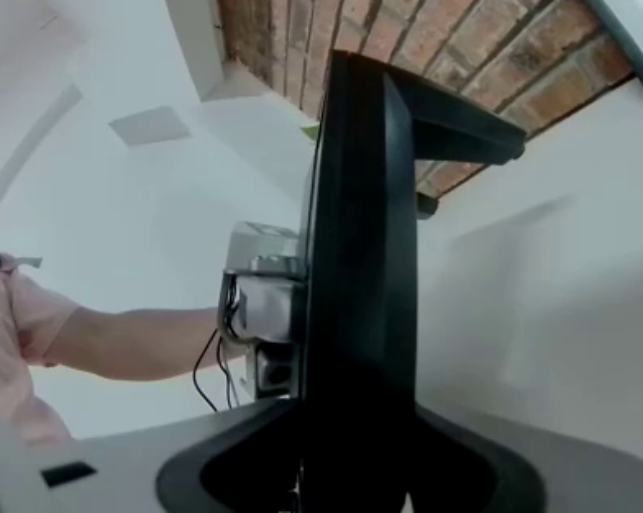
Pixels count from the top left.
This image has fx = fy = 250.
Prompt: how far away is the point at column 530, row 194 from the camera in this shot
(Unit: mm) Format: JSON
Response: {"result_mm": 246}

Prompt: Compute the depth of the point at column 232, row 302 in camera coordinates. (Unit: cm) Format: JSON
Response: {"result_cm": 18.8}

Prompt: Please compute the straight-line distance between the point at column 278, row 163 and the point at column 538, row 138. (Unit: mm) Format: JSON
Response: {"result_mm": 545}

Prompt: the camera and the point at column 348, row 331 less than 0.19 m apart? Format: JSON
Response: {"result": true}

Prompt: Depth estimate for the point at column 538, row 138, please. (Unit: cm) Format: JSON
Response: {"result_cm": 25.3}

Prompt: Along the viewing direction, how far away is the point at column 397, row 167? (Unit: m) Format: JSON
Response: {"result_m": 0.076}

